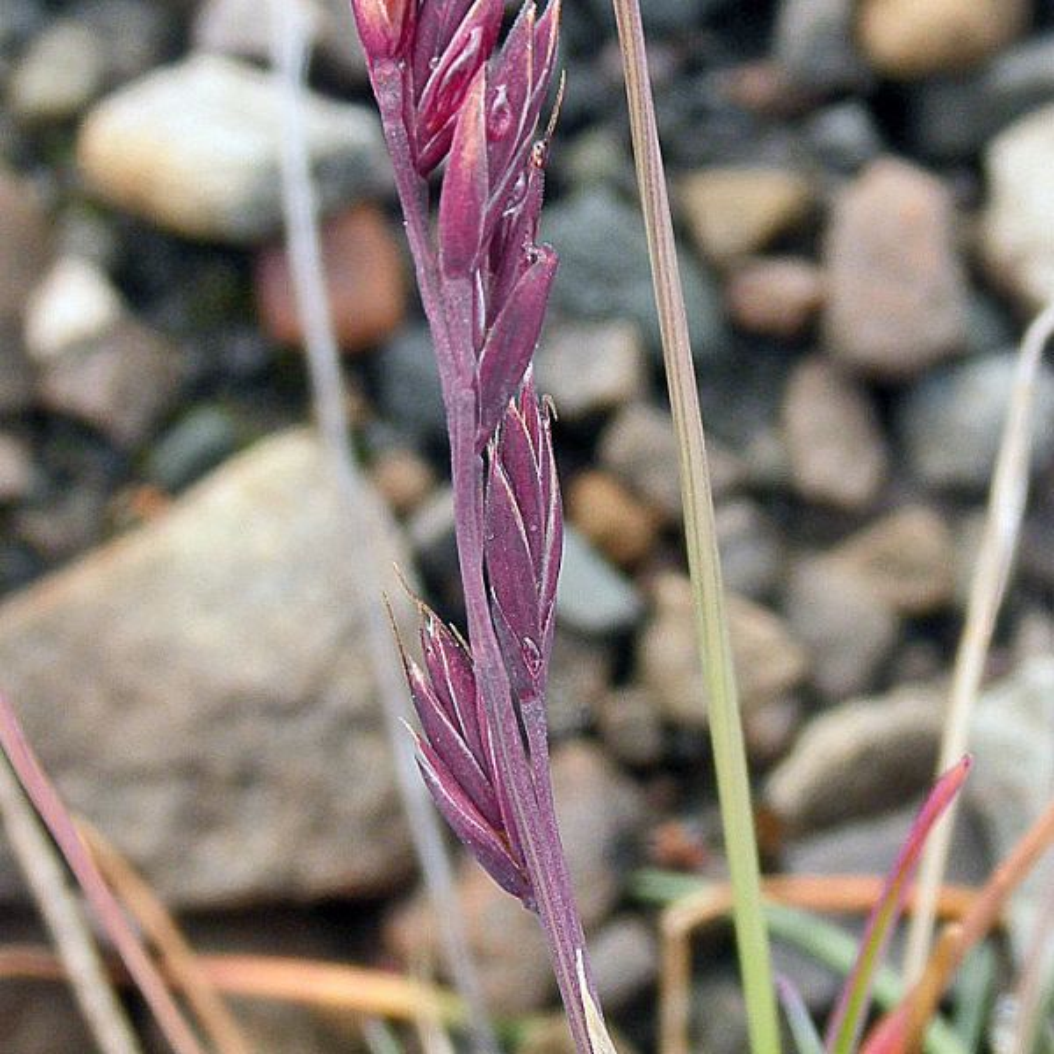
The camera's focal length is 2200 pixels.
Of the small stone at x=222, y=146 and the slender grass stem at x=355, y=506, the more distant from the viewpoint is the small stone.
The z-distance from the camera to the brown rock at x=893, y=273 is 192 millimeters.
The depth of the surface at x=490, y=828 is 93 millimeters.
